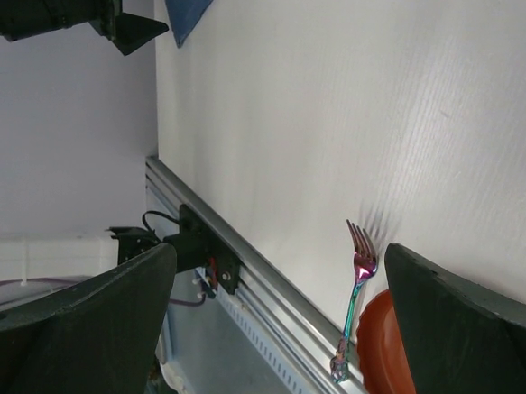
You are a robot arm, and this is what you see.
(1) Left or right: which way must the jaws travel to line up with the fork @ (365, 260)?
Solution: right
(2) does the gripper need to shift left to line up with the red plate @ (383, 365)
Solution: no
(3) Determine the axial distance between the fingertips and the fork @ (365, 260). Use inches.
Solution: around 3.2 in
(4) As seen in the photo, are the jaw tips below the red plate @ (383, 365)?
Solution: no
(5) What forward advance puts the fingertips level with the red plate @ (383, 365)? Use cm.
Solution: around 1.0 cm
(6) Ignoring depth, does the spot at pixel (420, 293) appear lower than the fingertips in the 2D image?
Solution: yes
